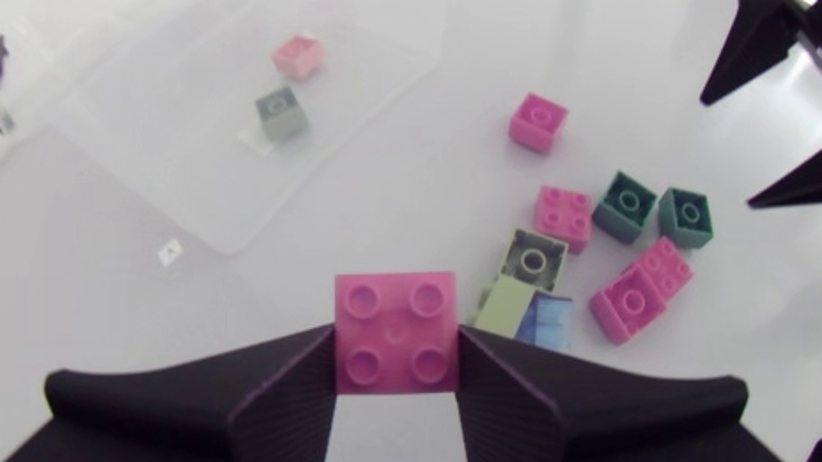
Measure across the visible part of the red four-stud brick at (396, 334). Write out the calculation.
Real size ~ 3.1 cm
Edge pixels: (396, 273), (396, 392)
Apparent size = 392 - 273 = 119 px
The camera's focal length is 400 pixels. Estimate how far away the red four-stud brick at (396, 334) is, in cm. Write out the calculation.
Distance = focal length * real size / apparent size = 400 * 3.1 / 119 = 10.4 cm
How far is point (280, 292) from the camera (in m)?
0.229
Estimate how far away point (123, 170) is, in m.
0.139
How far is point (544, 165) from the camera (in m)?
0.253
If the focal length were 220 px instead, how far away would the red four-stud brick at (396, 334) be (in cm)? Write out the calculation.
Distance = focal length * real size / apparent size = 220 * 3.1 / 119 = 5.7 cm
